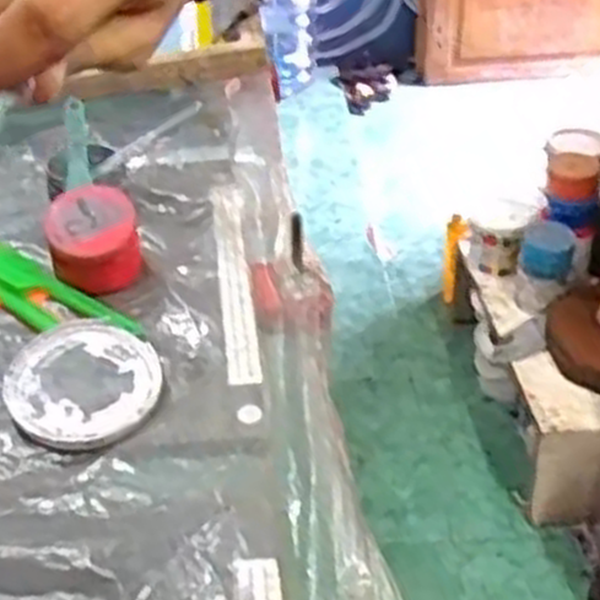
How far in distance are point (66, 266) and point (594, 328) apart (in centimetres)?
118.1

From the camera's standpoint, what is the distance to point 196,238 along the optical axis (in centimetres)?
103.0

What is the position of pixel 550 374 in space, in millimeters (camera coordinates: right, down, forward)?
(447, 127, 1838)

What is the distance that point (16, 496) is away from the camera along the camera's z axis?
766mm

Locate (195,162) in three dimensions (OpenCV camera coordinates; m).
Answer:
(-0.128, -0.168, 1.170)

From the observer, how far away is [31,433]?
81.8 cm

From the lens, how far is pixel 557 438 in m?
1.713

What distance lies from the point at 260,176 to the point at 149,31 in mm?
781

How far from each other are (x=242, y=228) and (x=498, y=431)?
44.64 inches

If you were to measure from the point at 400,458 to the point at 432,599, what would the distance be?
31.9 centimetres

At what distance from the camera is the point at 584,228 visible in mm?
1957

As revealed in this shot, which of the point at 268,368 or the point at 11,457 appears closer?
the point at 11,457

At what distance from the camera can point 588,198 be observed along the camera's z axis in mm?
1964

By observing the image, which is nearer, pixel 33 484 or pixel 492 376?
pixel 33 484

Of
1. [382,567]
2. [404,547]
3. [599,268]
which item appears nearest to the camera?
[382,567]

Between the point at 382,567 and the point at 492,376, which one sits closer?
the point at 382,567

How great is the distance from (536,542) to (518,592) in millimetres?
113

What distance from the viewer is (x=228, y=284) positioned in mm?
978

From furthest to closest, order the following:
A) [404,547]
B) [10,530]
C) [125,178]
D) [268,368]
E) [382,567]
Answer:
[404,547] → [125,178] → [268,368] → [382,567] → [10,530]

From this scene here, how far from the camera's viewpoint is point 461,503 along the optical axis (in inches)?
74.47

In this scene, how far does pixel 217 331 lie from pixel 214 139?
1.238 ft

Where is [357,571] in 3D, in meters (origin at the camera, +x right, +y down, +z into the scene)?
(0.040, 0.199, 0.769)

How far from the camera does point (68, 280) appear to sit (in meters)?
0.968
